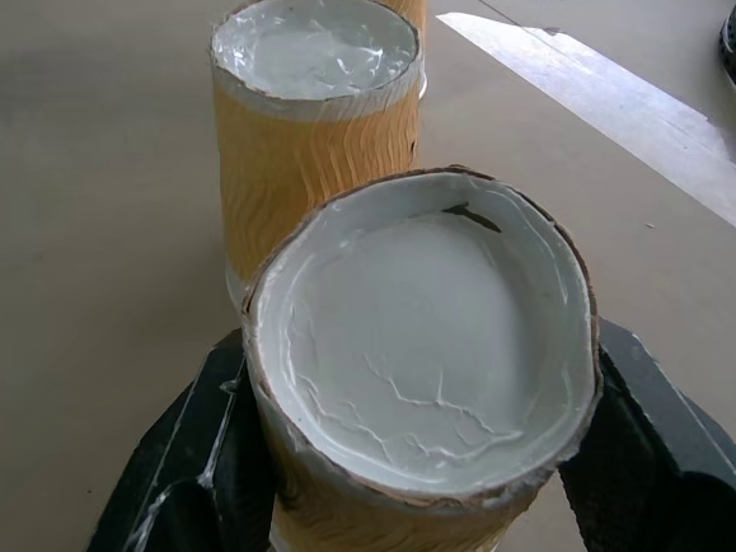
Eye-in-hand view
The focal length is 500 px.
Q1. Depth of the spot at <231, 163> from the viewer in mm? Digits only.
A1. 127

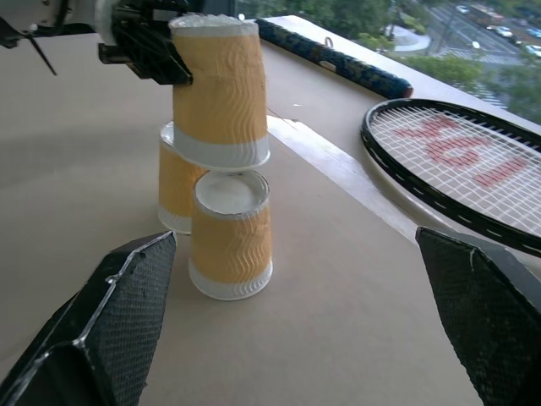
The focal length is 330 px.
Q2. Depth of the spot at <278, 62> from the viewer in mm? Digits only.
A2. 647

